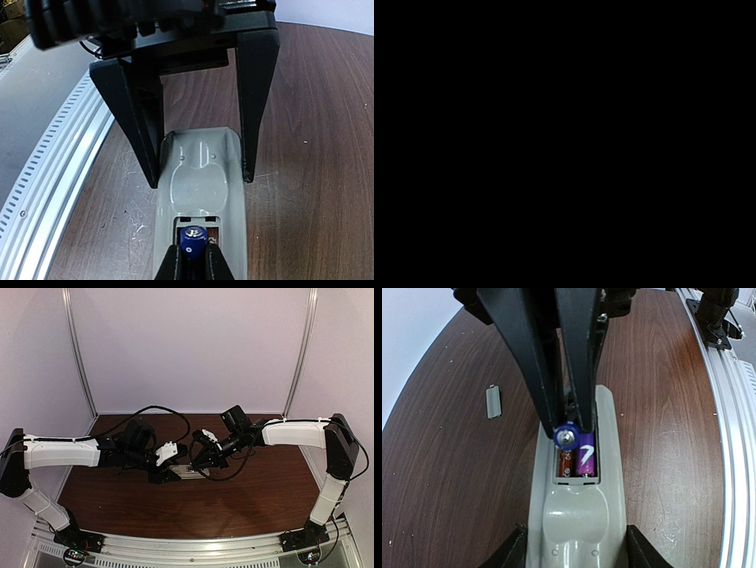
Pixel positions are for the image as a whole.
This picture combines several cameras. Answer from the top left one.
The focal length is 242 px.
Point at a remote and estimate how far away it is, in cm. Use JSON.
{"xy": [199, 186], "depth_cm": 12.1}
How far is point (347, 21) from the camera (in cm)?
48.7
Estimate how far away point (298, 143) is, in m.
0.30
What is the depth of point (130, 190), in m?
0.29
